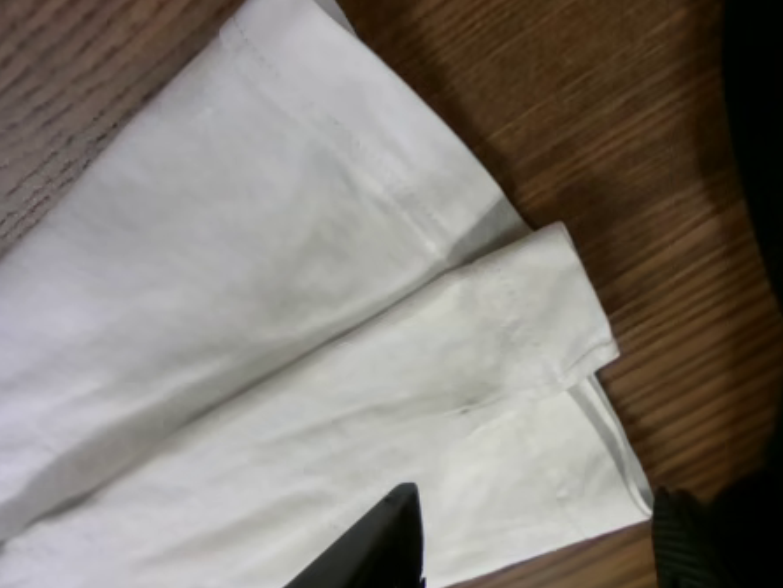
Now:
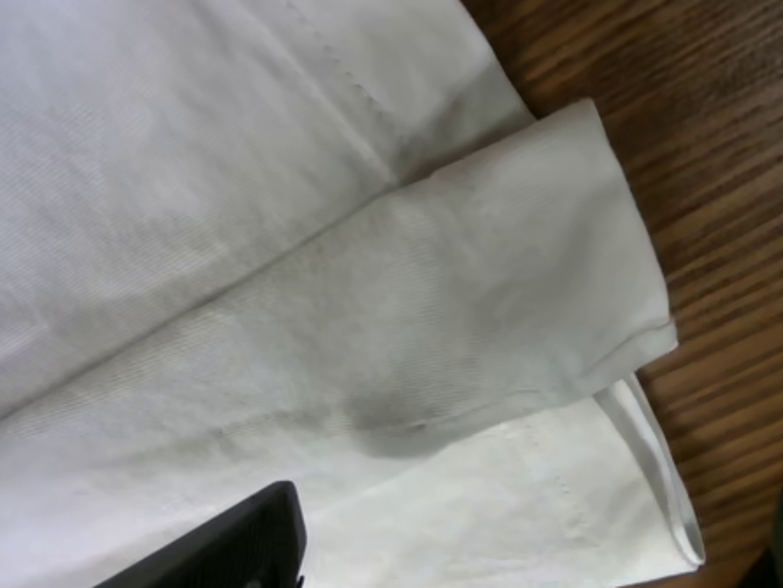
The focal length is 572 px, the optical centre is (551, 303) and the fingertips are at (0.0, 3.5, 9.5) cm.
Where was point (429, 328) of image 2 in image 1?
[471, 349]
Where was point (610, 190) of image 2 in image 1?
[573, 269]
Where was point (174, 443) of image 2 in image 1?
[306, 428]
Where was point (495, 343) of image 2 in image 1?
[511, 356]
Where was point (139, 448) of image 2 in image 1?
[284, 432]
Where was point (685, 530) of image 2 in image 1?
[638, 489]
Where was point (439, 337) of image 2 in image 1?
[477, 354]
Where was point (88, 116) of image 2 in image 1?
[272, 234]
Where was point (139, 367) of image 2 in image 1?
[297, 378]
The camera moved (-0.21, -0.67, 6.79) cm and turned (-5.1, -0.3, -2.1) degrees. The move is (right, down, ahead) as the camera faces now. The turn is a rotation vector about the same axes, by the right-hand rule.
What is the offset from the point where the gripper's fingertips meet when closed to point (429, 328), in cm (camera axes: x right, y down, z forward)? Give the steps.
Same point in image 1: (471, 349)
Lens distortion: small
With the camera's turn undone = (471, 349) rotated by (5.1, 0.3, 2.1) degrees = (474, 295)
Parallax in x = 474 − 429 = 45 px
Pixels from centre = 474 − 551 = -77 px
Depth = (focal length × move right − pixels from centre × move ahead) / parallax = (572 × (-0.21) − (-77) × 6.79) / 45 = (-120.12 − (-522.83)) / 45 = 402.71 / 45 = 8.9 cm
Right of the camera = (x − centre x) × depth / focal length = (429 − 551) × 8.9 / 572 = -1.9 cm
Down from the camera = (y − centre y) × depth / focal length = (328 − 303) × 8.9 / 572 = 0.4 cm
Offset = (right, down, depth) − fingertips = (-1.9, 0.4, 8.9) − (0.0, 3.5, 9.5) = (-1.9, -3.1, -0.6) cm
Between the fingers? no
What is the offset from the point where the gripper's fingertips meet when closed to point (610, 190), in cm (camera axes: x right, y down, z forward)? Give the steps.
Same point in image 1: (573, 269)
Lens distortion: small
With the camera's turn undone = (573, 269) rotated by (5.1, 0.3, 2.1) degrees = (578, 218)
Parallax in x = 578 − 610 = -32 px
Pixels from centre = 578 − 551 = 27 px
Depth = (focal length × move right − pixels from centre × move ahead) / parallax = (572 × (-0.21) − 27 × 6.79) / (-32) = (-120.12 − 183.33) / (-32) = -303.45 / (-32) = 9.5 cm
Right of the camera = (x − centre x) × depth / focal length = (610 − 551) × 9.5 / 572 = 1.0 cm
Down from the camera = (y − centre y) × depth / focal length = (190 − 303) × 9.5 / 572 = -1.9 cm
Offset = (right, down, depth) − fingertips = (1.0, -1.9, 9.5) − (0.0, 3.5, 9.5) = (1.0, -5.4, 0.0) cm
Between the fingers? no
